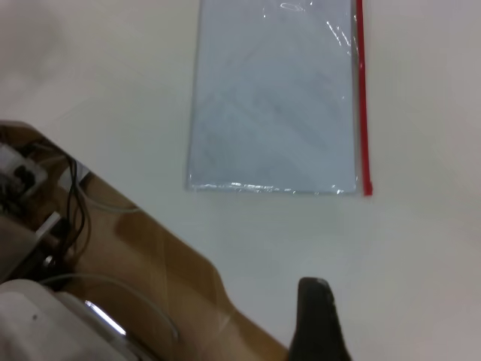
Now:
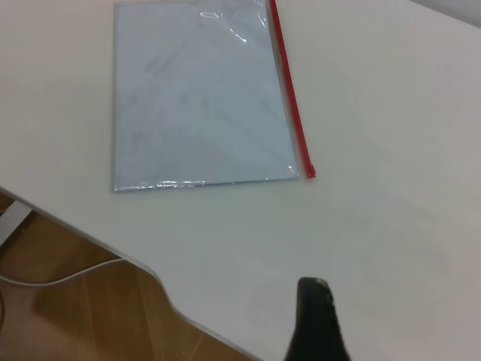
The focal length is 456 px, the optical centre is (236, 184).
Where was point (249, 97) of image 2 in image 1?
[319, 103]
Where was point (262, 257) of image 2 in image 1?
[311, 266]
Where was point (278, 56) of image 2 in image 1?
[355, 58]
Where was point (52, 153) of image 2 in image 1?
[137, 146]
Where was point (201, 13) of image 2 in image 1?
[282, 4]
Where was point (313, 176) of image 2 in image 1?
[370, 194]
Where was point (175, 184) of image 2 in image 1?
[242, 187]
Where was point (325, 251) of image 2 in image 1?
[369, 267]
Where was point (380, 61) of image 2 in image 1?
[462, 70]
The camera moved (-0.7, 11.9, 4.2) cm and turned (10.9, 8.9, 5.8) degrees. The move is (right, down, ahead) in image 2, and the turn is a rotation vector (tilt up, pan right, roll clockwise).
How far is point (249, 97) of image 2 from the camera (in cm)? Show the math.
In image 1: (319, 103)
Lens distortion: small
With the camera's turn undone = (319, 103) rotated by (-10.9, -8.9, -5.8) degrees = (242, 187)
Disparity in y = 187 − 97 = 90 px
Pixels from centre = 187 − 184 = 3 px
Depth = (focal length × move down − pixels from centre × move ahead) ÷ disparity = (456 × 11.9 − 3 × 4.2) ÷ 90 = (5426.4 − 12.6) ÷ 90 = 5413.8 ÷ 90 = 60.2 cm
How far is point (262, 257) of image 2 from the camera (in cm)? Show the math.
In image 1: (311, 266)
Lens distortion: small
With the camera's turn undone = (311, 266) rotated by (-10.9, -8.9, -5.8) degrees = (254, 353)
Disparity in y = 353 − 257 = 96 px
Pixels from centre = 353 − 184 = 169 px
Depth = (focal length × move down − pixels from centre × move ahead) ÷ disparity = (456 × 11.9 − 169 × 4.2) ÷ 96 = (5426.4 − 709.8) ÷ 96 = 4716.6 ÷ 96 = 49.1 cm
